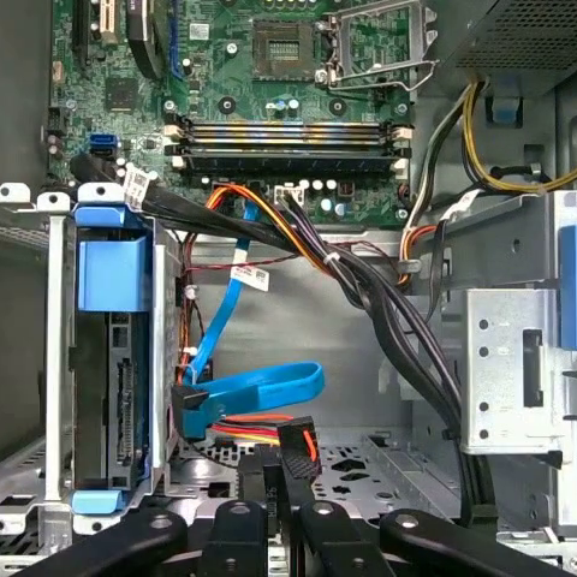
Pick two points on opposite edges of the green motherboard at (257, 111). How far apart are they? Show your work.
True span ≈ 23.9 cm
Edges: (50, 108), (409, 114)
Span in pixels = √((409 - 50)² + (114 - 108)²) = 359 px
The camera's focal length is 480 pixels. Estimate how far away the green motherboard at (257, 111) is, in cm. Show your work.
Depth = focal length · true span / span in pixels = 480 · 23.9 / 359 = 32.0 cm
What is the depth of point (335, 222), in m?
0.32
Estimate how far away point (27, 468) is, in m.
0.22
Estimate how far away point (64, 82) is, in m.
0.32
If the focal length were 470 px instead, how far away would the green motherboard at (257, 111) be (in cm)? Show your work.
Depth = focal length · true span / span in pixels = 470 · 23.9 / 359 = 31.3 cm
